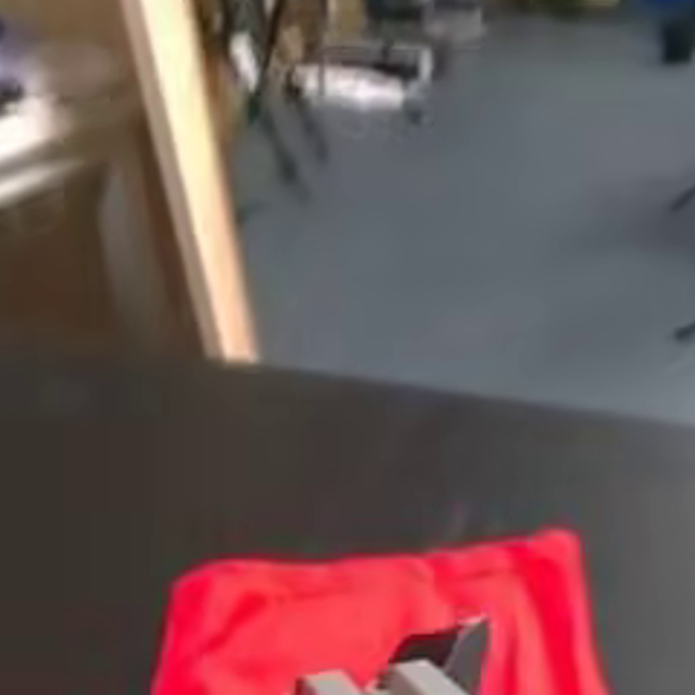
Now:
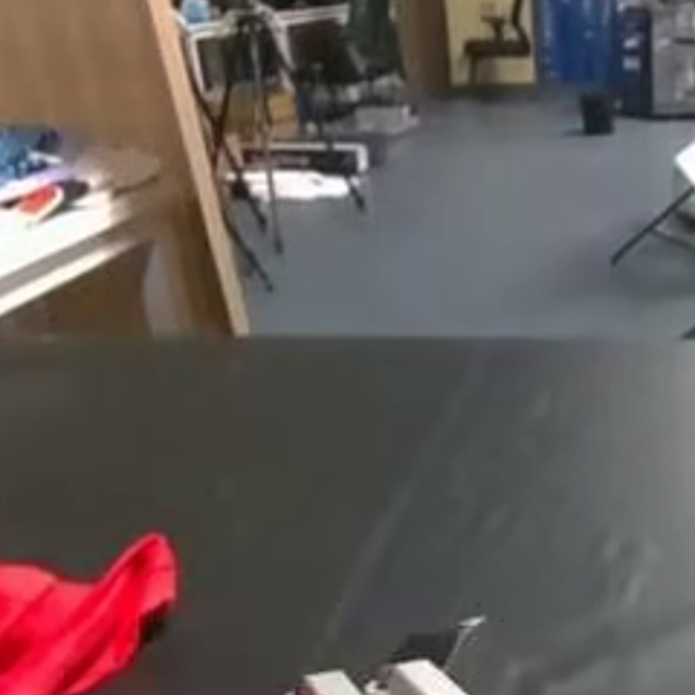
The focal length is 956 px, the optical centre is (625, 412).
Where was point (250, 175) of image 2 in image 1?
[304, 70]
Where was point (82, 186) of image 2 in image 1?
[17, 89]
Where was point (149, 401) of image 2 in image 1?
out of view
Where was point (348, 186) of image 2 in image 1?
[405, 94]
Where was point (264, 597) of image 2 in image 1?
out of view
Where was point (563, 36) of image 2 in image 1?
out of view
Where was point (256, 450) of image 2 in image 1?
[3, 569]
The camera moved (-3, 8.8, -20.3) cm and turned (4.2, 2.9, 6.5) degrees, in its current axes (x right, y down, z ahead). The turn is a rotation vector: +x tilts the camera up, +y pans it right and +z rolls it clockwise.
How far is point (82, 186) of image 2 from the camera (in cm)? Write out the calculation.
Match in image 1: (17, 89)
Lens distortion: too large to triangulate
Depth ~ 111.0 cm
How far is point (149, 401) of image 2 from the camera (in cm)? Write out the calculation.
Match in image 1: out of view, so can't triangulate
Depth ~ 59.9 cm
